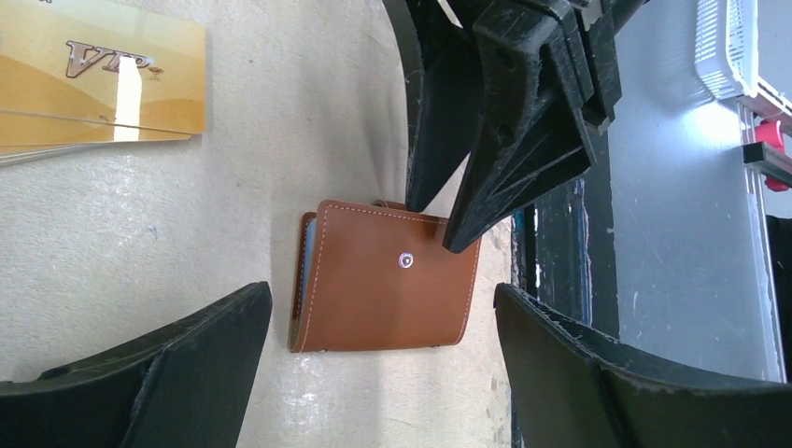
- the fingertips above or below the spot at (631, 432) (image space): Above.
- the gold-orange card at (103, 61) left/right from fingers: Left: 11.7 centimeters.
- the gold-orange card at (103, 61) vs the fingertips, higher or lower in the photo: Higher.
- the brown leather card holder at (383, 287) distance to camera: 21.1 centimeters.
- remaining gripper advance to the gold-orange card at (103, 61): 8.2 centimeters.
